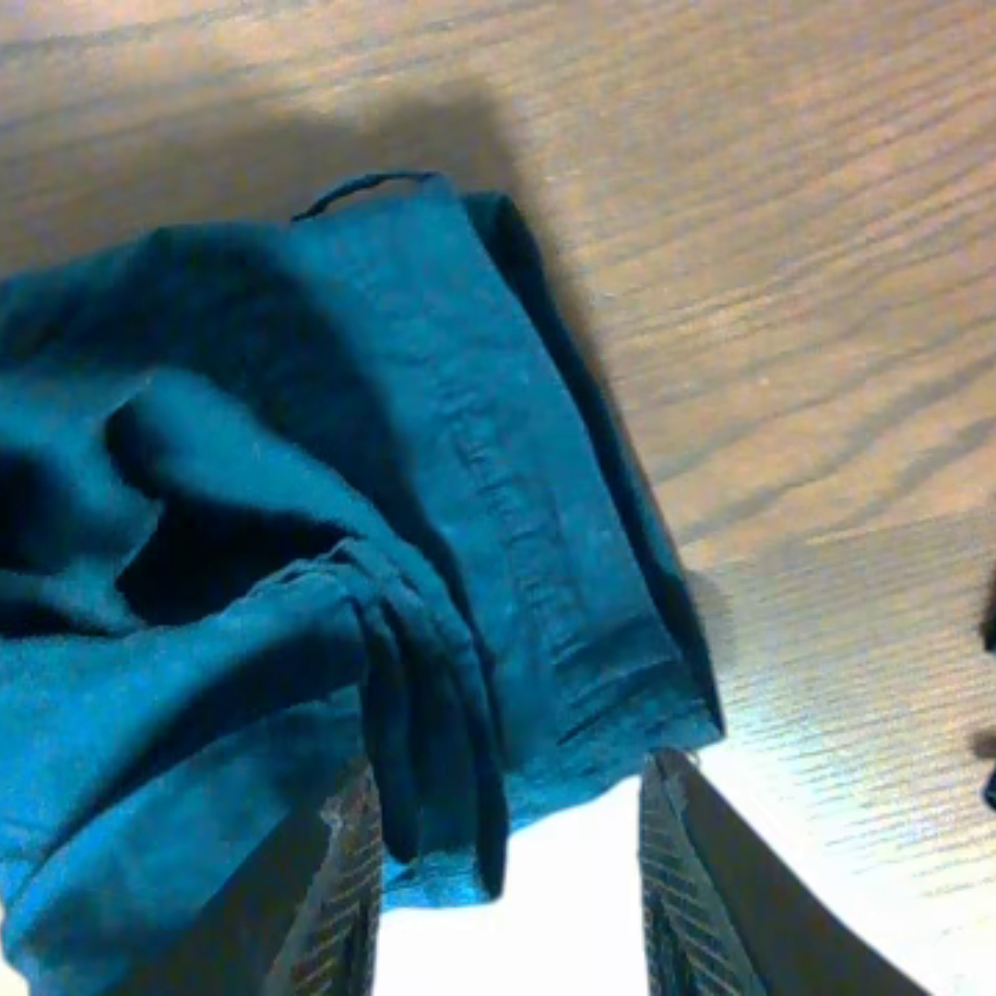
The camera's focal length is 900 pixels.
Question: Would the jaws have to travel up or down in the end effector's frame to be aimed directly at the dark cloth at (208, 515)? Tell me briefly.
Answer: Go down.

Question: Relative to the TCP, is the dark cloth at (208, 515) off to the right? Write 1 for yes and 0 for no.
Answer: 0

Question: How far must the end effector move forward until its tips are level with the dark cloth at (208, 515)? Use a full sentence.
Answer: For the fingertips to be even with the dark cloth at (208, 515), the arm must advance 193 mm.

